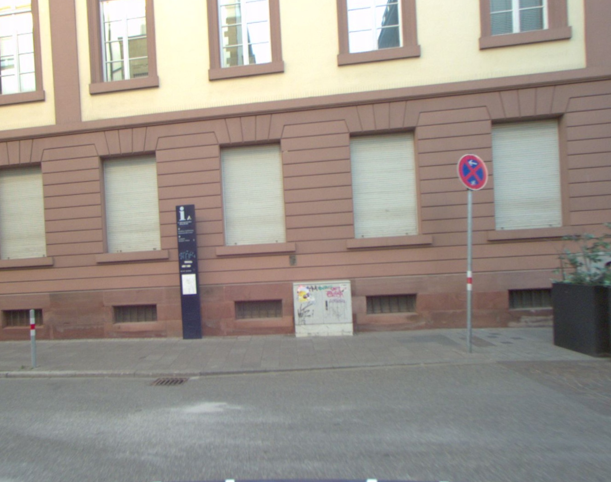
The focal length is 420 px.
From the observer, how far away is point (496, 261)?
8.95 m

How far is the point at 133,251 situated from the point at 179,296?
1542 mm

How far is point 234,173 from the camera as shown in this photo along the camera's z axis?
29.6 feet

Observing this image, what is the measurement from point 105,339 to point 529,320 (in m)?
8.58

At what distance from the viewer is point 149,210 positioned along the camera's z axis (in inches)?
351

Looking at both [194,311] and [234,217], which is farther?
[234,217]

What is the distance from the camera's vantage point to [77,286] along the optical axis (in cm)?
856

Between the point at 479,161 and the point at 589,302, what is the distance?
345cm

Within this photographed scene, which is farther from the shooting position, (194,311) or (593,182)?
(593,182)

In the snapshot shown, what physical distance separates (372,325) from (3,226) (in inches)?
338

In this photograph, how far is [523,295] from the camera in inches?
351

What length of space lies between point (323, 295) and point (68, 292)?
5.59m

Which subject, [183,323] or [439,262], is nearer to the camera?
[183,323]

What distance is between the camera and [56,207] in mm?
8579

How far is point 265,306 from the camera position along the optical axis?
8.77m

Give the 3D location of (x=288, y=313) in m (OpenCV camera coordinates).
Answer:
(-0.41, 1.50, 8.64)

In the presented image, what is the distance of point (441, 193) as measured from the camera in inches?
353

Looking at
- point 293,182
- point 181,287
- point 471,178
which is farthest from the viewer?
point 293,182

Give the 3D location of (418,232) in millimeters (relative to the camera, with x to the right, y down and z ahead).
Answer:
(2169, -146, 9129)

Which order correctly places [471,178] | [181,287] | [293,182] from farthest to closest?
[293,182] > [181,287] > [471,178]

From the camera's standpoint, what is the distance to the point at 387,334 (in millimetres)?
8777

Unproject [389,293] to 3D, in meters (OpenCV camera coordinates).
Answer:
(1.58, 1.07, 8.82)

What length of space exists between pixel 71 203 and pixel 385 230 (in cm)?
680
